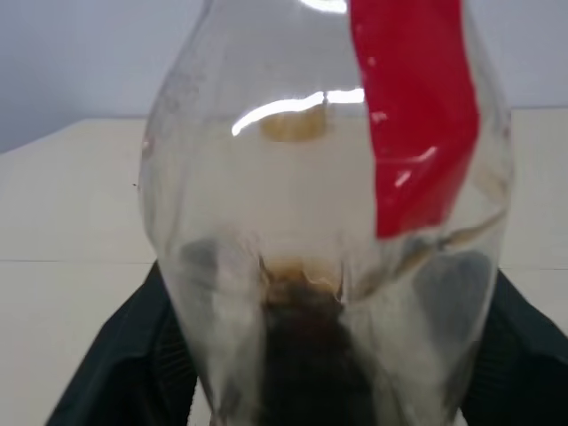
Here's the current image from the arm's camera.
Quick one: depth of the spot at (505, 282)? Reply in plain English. Approximately 7.7 centimeters.
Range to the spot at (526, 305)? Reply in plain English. Estimated at 7.2 centimeters.
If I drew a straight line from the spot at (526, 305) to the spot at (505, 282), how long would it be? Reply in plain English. About 0.6 centimeters, straight-line.
